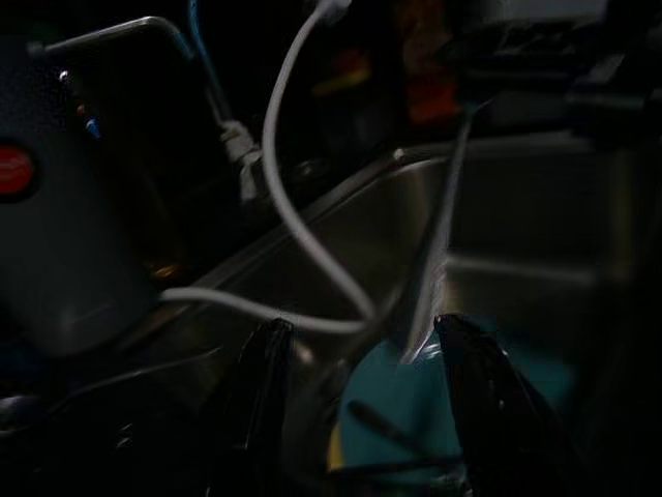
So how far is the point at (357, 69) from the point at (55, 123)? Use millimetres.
approximately 435 millimetres
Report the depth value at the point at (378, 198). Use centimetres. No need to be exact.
approximately 60 centimetres
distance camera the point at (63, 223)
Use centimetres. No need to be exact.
approximately 32 centimetres
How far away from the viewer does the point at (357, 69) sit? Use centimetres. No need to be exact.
approximately 63 centimetres
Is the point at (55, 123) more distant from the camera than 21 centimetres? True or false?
true
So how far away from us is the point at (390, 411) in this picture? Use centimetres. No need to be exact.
approximately 38 centimetres
